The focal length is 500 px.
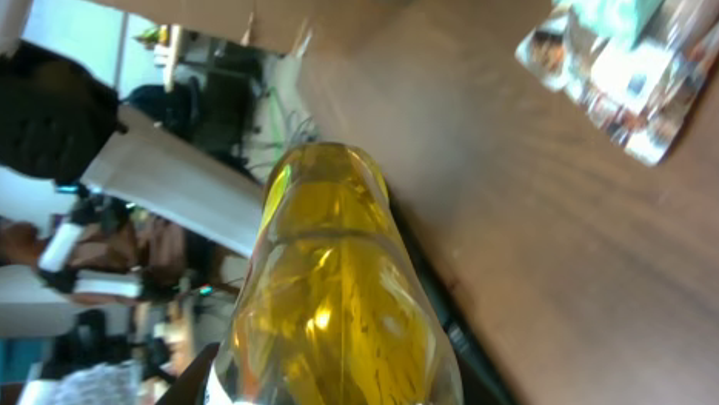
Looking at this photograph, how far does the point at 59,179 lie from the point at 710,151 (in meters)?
0.439

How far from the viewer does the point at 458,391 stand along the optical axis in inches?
3.06

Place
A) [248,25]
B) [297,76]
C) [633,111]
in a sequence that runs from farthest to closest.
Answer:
[297,76] → [248,25] → [633,111]

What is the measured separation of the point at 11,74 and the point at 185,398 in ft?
1.079

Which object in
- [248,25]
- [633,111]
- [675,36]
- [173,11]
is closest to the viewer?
[675,36]

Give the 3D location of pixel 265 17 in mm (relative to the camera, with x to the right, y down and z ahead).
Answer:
(-184, -362, 962)

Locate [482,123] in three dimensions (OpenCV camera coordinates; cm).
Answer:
(12.5, -8.0, 50.9)

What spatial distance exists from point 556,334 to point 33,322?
13.750 ft

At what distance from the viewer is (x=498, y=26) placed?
0.501 meters

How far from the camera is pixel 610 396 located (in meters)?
0.362

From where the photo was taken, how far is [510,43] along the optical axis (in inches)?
19.14

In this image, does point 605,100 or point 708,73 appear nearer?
point 708,73

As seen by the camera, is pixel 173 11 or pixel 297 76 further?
pixel 297 76

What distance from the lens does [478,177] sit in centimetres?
50.9

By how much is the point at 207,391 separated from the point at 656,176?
1.173 feet

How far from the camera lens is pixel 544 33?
42.5cm

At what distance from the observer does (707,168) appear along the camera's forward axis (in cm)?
32.0

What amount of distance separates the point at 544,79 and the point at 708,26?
0.436 feet

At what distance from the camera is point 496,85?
496mm

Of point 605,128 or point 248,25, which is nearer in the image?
point 605,128

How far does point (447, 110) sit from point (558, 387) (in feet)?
0.998

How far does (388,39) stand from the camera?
2.295 feet

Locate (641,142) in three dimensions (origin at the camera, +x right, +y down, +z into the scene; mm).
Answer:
(192, -41, 343)
